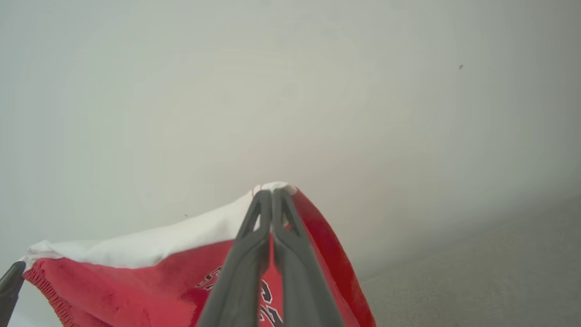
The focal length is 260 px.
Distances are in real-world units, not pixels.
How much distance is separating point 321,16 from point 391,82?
0.15 meters

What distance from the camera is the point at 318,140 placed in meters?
0.49

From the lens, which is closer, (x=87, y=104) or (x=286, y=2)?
(x=286, y=2)

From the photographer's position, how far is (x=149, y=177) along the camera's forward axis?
1.870 ft

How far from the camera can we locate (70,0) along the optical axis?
39.3 centimetres

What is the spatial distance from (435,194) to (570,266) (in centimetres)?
24.0

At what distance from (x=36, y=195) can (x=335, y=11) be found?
32.44 inches

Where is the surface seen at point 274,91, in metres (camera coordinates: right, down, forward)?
(-0.028, -0.125, 0.463)

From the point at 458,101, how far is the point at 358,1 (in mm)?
224

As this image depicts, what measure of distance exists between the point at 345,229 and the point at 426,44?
1.212ft

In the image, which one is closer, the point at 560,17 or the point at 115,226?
the point at 560,17

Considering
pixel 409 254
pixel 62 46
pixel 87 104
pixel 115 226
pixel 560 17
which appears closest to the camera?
pixel 560 17

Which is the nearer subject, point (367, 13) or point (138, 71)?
point (367, 13)

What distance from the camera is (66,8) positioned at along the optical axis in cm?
39.8

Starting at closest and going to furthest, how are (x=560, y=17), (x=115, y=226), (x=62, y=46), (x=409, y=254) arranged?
(x=560, y=17), (x=62, y=46), (x=409, y=254), (x=115, y=226)

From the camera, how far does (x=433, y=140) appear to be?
466mm

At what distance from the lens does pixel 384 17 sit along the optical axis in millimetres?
401

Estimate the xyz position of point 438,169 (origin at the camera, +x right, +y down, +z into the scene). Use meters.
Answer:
(0.275, 0.011, 0.485)

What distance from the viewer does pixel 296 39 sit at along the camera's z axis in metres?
0.42

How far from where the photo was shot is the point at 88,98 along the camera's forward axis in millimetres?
492

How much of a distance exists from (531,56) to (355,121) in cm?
27.0

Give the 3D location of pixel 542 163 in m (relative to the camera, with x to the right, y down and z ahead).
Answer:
(0.447, 0.000, 0.454)

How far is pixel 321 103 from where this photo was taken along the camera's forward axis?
1.522 ft
